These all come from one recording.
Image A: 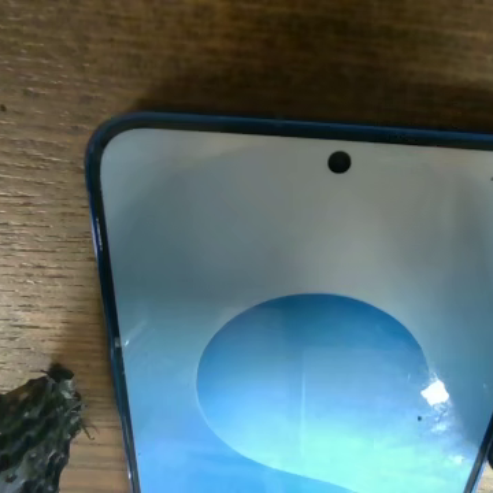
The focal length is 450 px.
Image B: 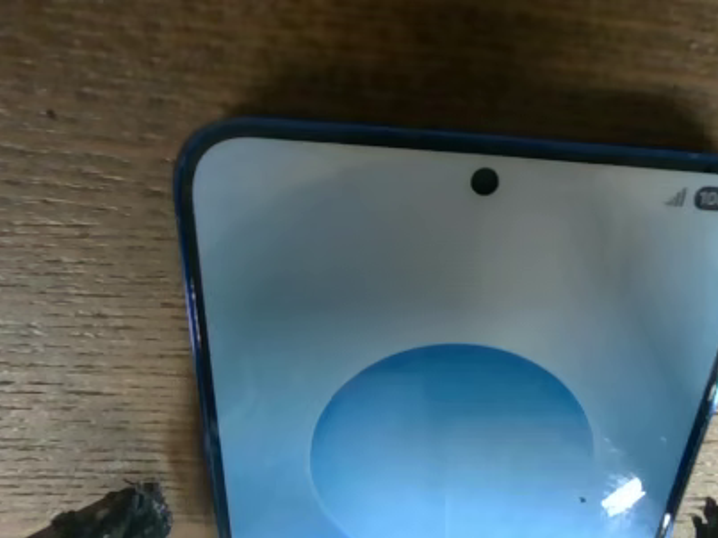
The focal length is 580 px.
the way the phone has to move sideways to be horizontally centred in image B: left.
